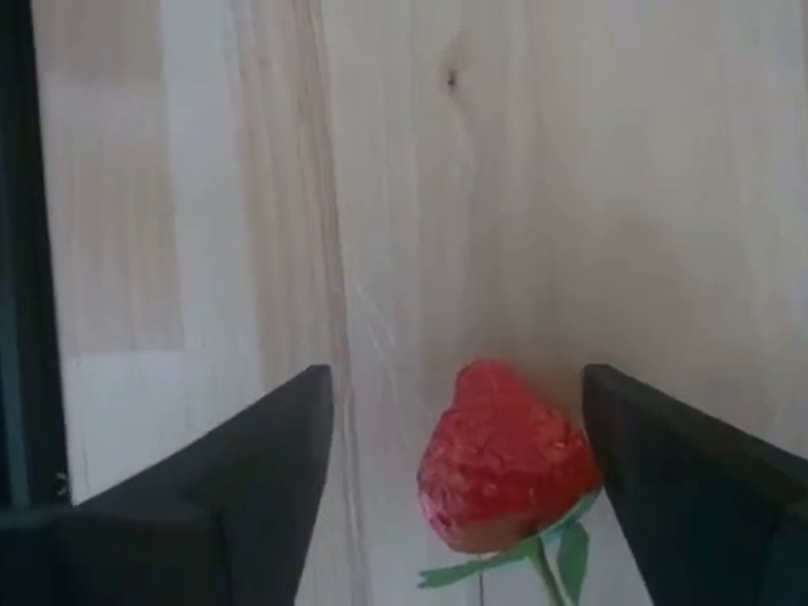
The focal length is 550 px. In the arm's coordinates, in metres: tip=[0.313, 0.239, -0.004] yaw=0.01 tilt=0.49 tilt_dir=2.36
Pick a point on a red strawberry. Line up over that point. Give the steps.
Red strawberry: at (482, 514)
Where the gripper would land: (473, 392)
Offset right in the picture ~ 0.004 m
Offset up in the picture ~ -0.022 m
Picture right, in the arm's axes = (cos(yaw), sin(yaw)) = (cos(0.01), sin(0.01)) = (1.000, 0.010)
Picture up, in the arm's axes = (-sin(yaw), cos(yaw)) = (-0.010, 1.000)
Move = offset right * picture right + offset up * picture up = 0.004 * (1.000, 0.010) + (-0.022) * (-0.010, 1.000) = (0.004, -0.022) m
New position = tip + move = (0.313, 0.239) + (0.004, -0.022) = (0.317, 0.217) m
Distance to move = sqrt(0.004**2 + (-0.022)**2) = 0.022 m
Lined up to begin with (within 0.02 m)? 0.022 >= 0.02, so no
